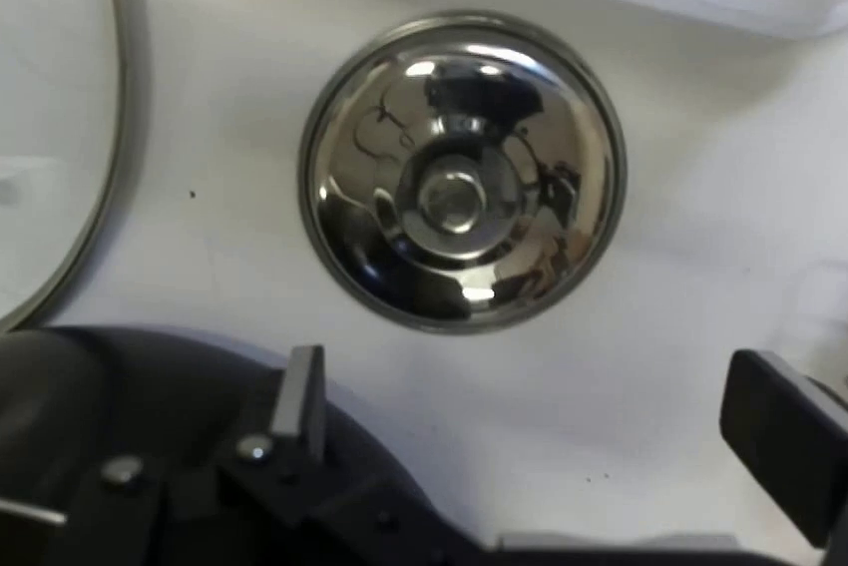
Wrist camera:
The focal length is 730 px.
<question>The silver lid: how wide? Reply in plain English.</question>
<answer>Around 0.095 m, I'd say.</answer>
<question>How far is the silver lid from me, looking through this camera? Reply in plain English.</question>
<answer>Roughly 0.221 m.</answer>
